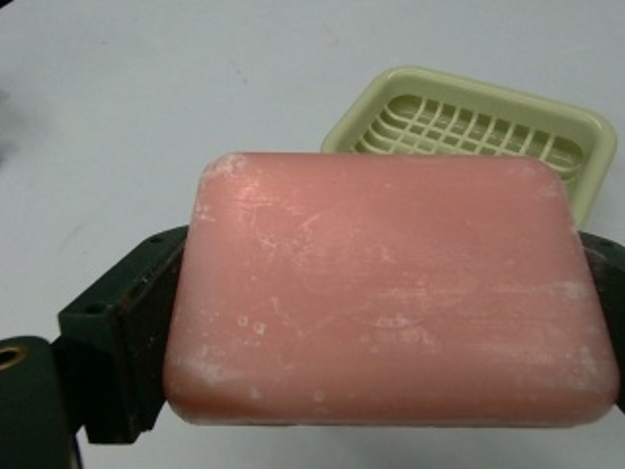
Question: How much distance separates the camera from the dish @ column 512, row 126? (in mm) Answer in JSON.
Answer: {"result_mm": 207}

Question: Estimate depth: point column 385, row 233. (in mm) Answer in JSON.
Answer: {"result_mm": 76}

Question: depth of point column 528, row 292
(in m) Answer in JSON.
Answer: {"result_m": 0.069}

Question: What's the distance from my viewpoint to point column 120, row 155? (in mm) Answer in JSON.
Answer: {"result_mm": 289}

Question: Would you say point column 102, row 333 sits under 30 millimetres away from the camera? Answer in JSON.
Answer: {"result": false}

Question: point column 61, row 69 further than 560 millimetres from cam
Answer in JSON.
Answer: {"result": false}

